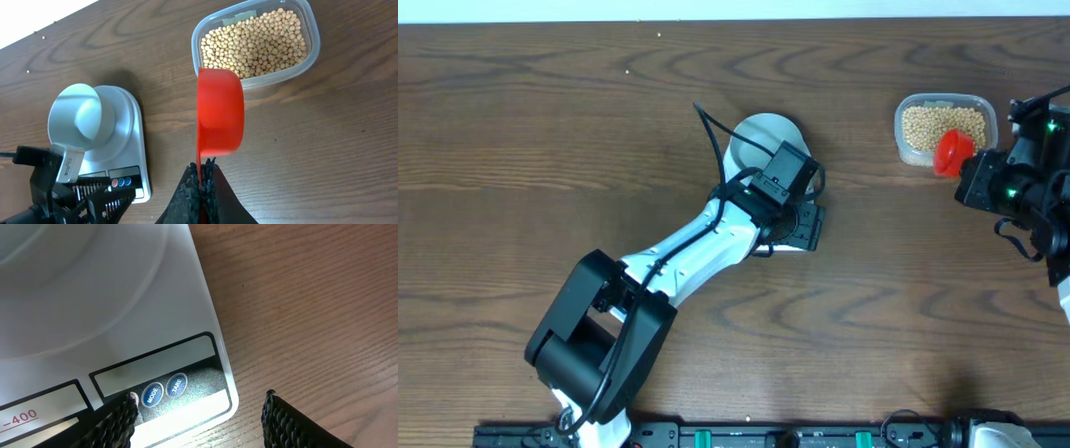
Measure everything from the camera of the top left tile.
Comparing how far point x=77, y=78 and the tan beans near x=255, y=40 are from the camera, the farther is point x=77, y=78.
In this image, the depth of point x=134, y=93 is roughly 39.9 cm.
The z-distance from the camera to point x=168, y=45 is 39.3 cm.
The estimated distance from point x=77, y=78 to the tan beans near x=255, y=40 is 40.0 cm.
